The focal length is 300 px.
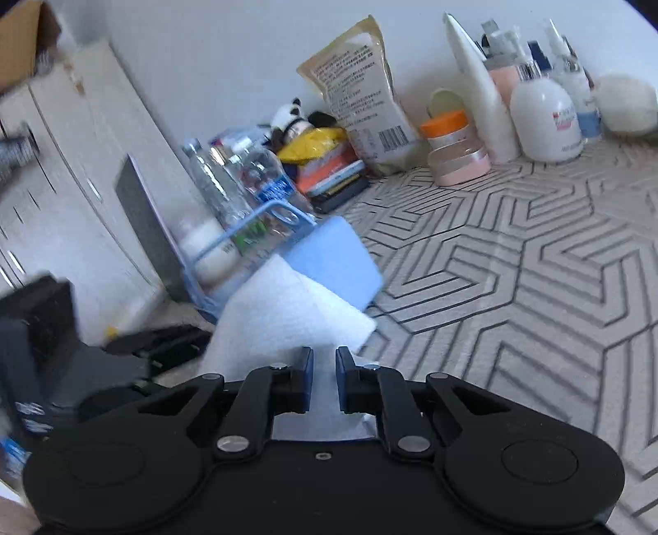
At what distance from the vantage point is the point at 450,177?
0.29 meters

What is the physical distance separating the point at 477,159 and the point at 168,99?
1002mm

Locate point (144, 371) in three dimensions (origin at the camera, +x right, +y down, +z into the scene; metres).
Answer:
(-0.107, 0.051, 0.158)

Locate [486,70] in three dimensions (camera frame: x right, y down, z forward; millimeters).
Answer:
(169, -222, 224)

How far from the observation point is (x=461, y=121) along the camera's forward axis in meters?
0.32

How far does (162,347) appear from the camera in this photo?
192 mm

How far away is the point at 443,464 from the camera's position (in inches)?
1.93

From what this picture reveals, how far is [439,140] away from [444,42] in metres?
0.19

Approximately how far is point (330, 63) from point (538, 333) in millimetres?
437

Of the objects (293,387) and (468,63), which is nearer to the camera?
(293,387)

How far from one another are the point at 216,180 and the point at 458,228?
384 millimetres

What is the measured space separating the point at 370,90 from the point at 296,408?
39.6 centimetres

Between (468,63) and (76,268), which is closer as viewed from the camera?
(468,63)

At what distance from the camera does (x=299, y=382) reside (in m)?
0.09

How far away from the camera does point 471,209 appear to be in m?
0.24

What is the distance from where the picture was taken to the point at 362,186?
43.4 centimetres

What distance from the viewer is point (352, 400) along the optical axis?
9.2 cm

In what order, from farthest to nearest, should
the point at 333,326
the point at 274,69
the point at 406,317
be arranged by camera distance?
the point at 274,69 > the point at 406,317 > the point at 333,326

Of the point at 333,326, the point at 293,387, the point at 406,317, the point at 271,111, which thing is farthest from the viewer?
the point at 271,111

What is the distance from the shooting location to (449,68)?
35.0 cm

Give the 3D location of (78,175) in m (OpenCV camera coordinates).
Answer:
(-0.819, -0.371, 0.735)

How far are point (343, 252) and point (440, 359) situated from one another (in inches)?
3.44

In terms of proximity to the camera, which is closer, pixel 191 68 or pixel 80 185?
pixel 191 68
